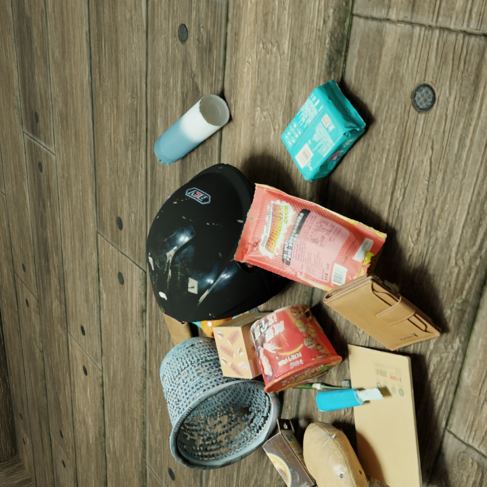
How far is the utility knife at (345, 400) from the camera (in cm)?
99.8
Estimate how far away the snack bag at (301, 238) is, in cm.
91.3
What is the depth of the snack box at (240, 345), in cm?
112.7
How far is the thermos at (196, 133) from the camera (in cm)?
120.7
